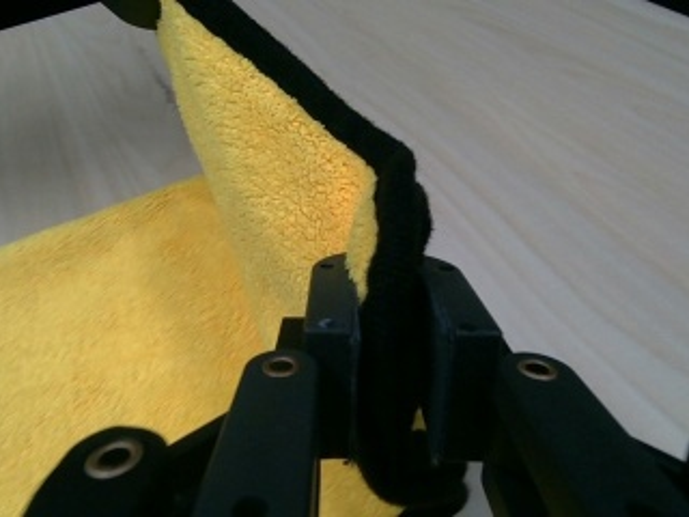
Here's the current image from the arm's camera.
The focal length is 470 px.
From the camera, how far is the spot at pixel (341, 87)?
About 29.9 centimetres.
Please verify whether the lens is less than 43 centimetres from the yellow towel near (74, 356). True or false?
True.
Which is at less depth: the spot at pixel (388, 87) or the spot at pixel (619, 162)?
Should be the spot at pixel (619, 162).
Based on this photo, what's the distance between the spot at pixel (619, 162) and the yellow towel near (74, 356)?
Just about 27.0 centimetres.
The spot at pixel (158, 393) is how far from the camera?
About 17.2 centimetres.
